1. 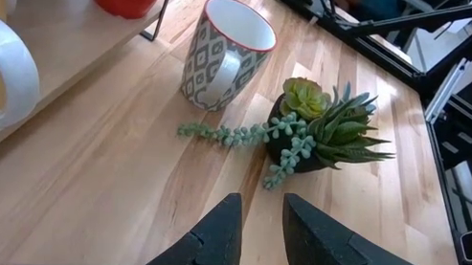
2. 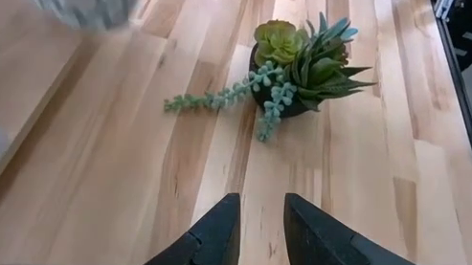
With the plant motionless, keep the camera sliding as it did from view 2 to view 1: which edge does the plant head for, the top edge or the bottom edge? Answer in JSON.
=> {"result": "the bottom edge"}
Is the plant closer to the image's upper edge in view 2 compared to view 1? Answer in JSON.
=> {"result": "yes"}
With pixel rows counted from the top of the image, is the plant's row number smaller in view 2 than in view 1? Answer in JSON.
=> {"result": "yes"}
